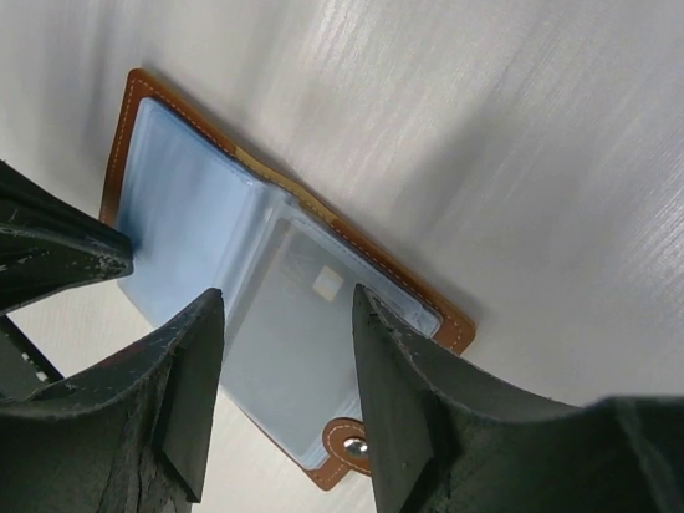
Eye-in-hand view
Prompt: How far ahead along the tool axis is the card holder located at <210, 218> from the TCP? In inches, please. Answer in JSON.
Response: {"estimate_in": 1.7}

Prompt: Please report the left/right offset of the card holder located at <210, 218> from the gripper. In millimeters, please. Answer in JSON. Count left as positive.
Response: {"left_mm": 30}

